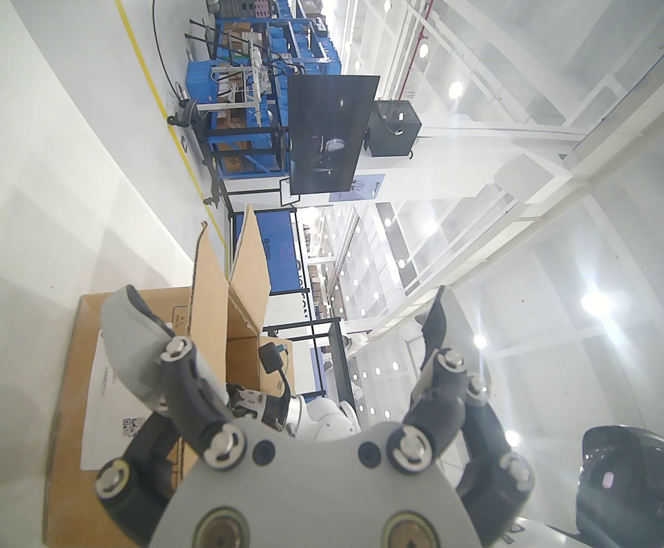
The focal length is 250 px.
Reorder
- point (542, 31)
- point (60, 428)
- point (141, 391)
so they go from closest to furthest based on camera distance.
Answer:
1. point (141, 391)
2. point (60, 428)
3. point (542, 31)

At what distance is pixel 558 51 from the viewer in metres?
2.863

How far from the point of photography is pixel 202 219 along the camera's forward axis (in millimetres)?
2705

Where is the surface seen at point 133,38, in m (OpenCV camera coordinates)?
(-1.221, -1.595, 1.479)

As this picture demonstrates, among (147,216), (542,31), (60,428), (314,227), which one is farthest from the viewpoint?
(314,227)

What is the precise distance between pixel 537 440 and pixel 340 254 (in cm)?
508.8

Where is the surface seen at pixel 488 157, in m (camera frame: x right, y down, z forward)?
(2.656, -1.872, 3.711)

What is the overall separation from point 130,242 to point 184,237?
207.5 cm

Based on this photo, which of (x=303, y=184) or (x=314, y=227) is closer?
(x=303, y=184)

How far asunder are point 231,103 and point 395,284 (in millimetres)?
4601

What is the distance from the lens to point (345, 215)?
5.807 metres

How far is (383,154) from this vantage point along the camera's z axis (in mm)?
3557

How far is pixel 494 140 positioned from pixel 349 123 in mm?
2761

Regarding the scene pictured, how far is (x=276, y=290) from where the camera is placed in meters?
3.606

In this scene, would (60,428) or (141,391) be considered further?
(60,428)

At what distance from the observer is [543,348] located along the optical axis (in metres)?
3.751

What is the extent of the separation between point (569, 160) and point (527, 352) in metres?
3.037

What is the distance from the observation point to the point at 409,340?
18.550 feet

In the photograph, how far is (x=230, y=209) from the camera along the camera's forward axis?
3.887m

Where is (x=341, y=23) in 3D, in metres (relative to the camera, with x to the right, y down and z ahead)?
(0.467, -5.020, 4.583)

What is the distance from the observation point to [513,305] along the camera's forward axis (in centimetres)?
413.1

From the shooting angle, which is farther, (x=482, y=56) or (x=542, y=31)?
(x=482, y=56)

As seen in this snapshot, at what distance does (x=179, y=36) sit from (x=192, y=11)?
86.0 cm
